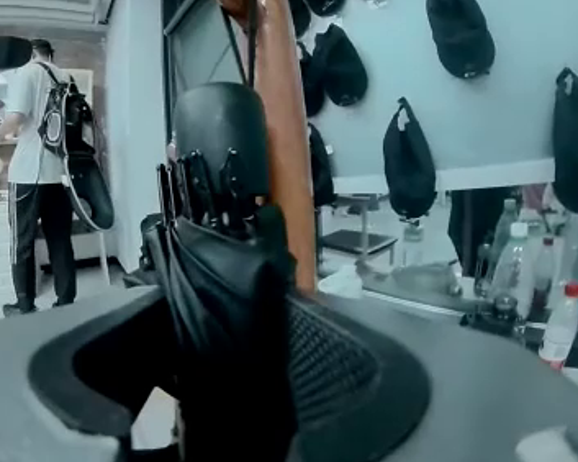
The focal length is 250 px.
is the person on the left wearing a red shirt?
no, the shirt is white
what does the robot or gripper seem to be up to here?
it seems to be handling something black and folded near a wall of hanging black items, though the exact task isn't clear.
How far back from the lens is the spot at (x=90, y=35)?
Approximately 150.0 cm
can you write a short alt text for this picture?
a wrist-camera view of black items hanging on a pale wall, with bottles below and a person wearing a backpack off to the left.
